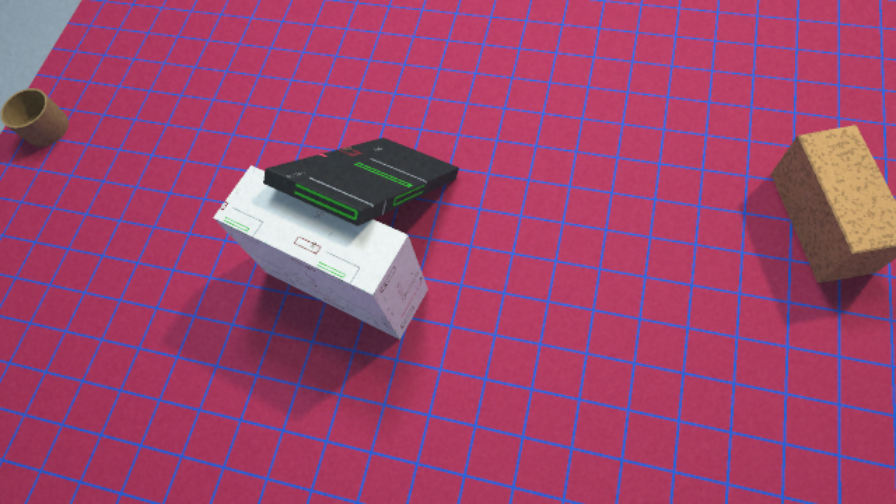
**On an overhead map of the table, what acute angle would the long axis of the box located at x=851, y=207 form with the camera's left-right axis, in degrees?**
81

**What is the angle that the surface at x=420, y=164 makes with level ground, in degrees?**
46

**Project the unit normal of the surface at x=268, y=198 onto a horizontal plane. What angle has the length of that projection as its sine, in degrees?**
0

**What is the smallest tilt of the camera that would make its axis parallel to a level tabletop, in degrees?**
65

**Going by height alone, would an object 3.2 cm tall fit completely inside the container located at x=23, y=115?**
No

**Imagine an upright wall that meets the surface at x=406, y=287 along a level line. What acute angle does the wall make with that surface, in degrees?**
0

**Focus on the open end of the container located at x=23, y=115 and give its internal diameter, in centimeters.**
2.7

